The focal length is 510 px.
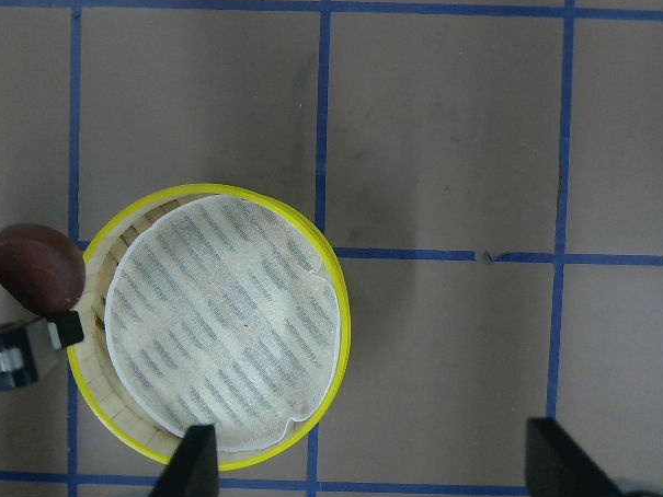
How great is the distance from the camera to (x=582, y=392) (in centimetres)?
51.2

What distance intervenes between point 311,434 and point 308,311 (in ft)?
0.546

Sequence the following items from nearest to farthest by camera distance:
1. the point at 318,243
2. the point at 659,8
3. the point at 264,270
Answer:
1. the point at 318,243
2. the point at 264,270
3. the point at 659,8

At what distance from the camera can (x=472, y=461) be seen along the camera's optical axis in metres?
0.517

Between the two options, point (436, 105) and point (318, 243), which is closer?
point (318, 243)

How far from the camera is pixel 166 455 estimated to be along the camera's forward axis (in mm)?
404

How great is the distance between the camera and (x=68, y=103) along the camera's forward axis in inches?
19.58

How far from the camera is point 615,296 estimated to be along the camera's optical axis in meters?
0.505

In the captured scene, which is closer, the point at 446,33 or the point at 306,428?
the point at 306,428

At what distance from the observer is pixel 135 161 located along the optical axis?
19.70 inches

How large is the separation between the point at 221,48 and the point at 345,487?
1.500 feet

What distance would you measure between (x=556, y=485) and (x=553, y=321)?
0.417 meters

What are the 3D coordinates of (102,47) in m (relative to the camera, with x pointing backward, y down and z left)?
(-0.494, -0.197, 0.224)

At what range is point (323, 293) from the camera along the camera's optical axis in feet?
1.376

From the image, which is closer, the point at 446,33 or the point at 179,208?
the point at 179,208

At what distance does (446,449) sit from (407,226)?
23.1cm

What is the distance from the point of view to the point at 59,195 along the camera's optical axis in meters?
0.503

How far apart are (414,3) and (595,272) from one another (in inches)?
12.57

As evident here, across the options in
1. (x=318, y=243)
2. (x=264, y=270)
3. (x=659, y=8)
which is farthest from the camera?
(x=659, y=8)

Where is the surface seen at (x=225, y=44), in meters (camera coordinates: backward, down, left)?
(-0.493, -0.200, 0.104)

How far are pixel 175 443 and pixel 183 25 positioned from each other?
387mm

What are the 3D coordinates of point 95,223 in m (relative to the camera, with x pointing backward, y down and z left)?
(-0.505, -0.025, 0.234)

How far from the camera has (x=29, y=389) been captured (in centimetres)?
51.6
